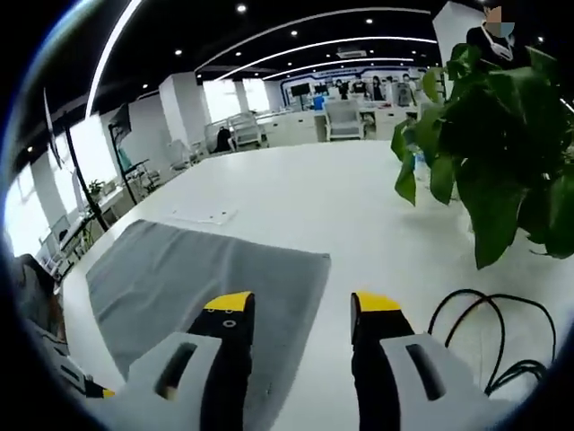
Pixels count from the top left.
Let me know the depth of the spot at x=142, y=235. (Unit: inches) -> about 17.0 inches
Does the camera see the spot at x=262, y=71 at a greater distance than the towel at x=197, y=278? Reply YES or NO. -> YES
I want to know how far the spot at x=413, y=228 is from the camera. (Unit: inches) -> about 10.7 inches
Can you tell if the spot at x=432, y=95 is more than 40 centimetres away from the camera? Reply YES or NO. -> NO
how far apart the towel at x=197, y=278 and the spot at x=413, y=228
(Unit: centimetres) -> about 36.6 centimetres
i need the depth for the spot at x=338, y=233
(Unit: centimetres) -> about 30.5 centimetres
